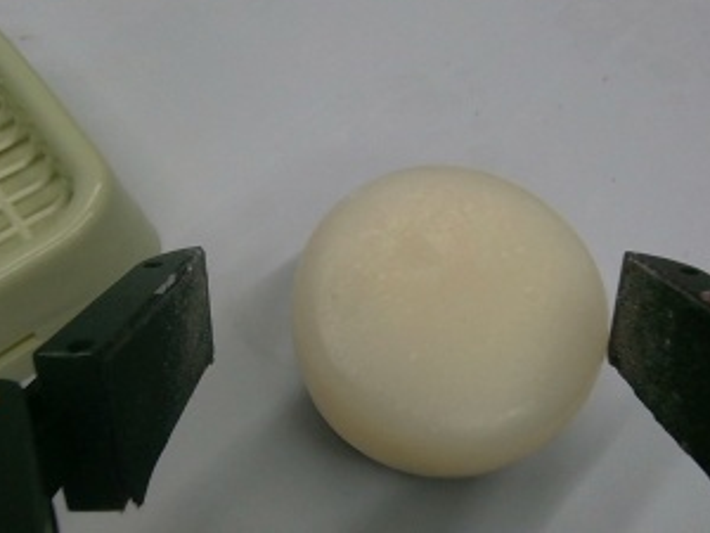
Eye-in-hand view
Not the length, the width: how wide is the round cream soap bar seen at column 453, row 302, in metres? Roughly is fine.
Around 0.06 metres.
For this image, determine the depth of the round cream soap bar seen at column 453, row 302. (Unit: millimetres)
Around 100 millimetres.
